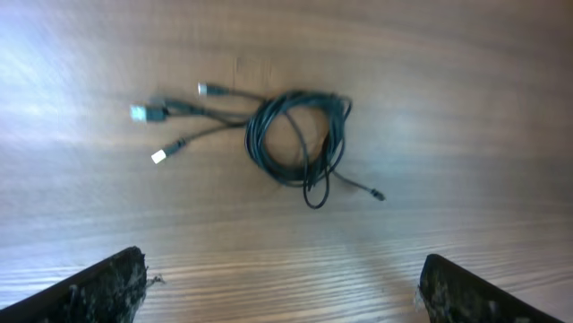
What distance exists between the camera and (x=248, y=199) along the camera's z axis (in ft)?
1.098

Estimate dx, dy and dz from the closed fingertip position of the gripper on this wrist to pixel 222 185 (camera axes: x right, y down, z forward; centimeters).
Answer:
(-7.0, -0.8, 22.7)

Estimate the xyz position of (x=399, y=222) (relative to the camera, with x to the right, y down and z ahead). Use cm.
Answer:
(16.1, 8.5, 41.3)

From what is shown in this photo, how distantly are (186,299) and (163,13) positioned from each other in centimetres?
30.5

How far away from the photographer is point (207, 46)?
288 millimetres

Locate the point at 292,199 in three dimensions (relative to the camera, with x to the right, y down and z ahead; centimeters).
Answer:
(0.6, 4.5, 35.3)

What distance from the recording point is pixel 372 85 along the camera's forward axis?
1.165ft

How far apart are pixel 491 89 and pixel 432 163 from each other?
0.457 ft

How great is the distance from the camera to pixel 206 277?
338 millimetres

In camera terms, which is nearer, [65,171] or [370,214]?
[65,171]

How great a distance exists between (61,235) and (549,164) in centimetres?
70.7

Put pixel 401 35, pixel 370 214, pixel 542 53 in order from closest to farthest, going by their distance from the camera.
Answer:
pixel 401 35 < pixel 370 214 < pixel 542 53

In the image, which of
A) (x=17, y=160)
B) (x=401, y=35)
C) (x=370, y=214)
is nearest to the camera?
(x=17, y=160)

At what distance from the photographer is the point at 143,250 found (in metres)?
0.310

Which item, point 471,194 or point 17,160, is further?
point 471,194

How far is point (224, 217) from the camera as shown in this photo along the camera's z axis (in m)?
0.330

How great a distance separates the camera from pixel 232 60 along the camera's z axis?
0.979ft

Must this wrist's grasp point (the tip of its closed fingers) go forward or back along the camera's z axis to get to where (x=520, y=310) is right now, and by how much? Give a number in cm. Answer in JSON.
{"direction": "back", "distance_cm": 3.6}

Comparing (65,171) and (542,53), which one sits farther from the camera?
(542,53)

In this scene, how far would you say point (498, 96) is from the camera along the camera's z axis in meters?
0.424

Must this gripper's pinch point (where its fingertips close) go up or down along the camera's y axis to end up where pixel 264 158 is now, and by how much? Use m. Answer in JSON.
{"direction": "up", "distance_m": 0.038}

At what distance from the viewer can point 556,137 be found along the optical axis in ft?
1.589

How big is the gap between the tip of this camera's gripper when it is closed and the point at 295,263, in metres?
0.293

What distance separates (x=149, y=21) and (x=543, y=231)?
70.2cm

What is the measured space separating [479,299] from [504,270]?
588mm

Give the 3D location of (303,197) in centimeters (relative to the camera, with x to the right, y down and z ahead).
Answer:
(2.1, 4.3, 35.7)
